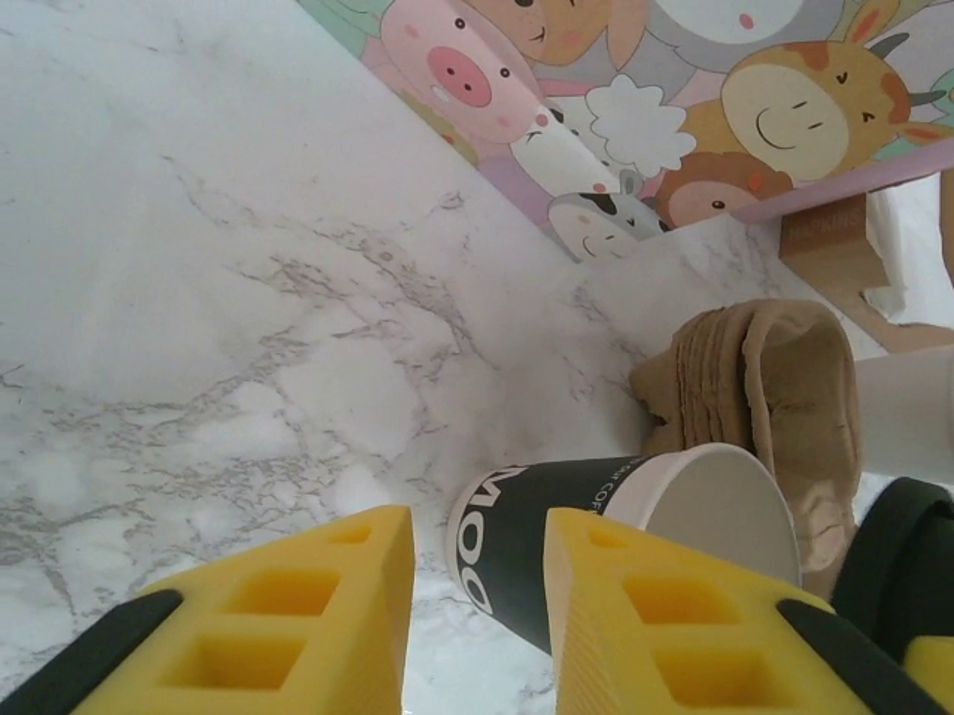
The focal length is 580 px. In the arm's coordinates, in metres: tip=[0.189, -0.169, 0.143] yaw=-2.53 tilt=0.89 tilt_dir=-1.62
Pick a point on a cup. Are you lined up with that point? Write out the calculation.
Cup: at (707, 498)
Where the gripper would land if lowered vertically: (251, 486)
Error right in the image ≈ 0.114 m
Error up in the image ≈ -0.002 m
Image right, in the arm's axes = (cos(yaw), sin(yaw)) = (cos(-2.53), sin(-2.53)) = (-0.819, -0.574)
Image up, in the arm's axes = (-sin(yaw), cos(yaw)) = (0.574, -0.819)
Move = error right * image right + error up * image up = 0.114 * (-0.819, -0.574) + (-0.002) * (0.574, -0.819) = (-0.095, -0.064) m
New position = tip + move = (0.189, -0.169) + (-0.095, -0.064) = (0.094, -0.233) m
Length of the move = sqrt((-0.095)^2 + (-0.064)^2) = 0.115 m
Lined up (within 0.02 m)? 0.115 >= 0.02, so no
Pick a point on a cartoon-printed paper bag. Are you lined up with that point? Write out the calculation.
Cartoon-printed paper bag: at (631, 119)
Where the gripper would land if lowered vertically: (251, 486)
Error right in the image ≈ 0.101 m
Error up in the image ≈ 0.132 m
Image right, in the arm's axes = (cos(yaw), sin(yaw)) = (cos(-2.53), sin(-2.53)) = (-0.819, -0.574)
Image up, in the arm's axes = (-sin(yaw), cos(yaw)) = (0.574, -0.819)
Move = error right * image right + error up * image up = 0.101 * (-0.819, -0.574) + 0.132 * (0.574, -0.819) = (-0.007, -0.166) m
New position = tip + move = (0.189, -0.169) + (-0.007, -0.166) = (0.182, -0.335) m
Length of the move = sqrt((-0.007)^2 + (-0.166)^2) = 0.166 m
Lined up (within 0.02 m)? 0.166 >= 0.02, so no
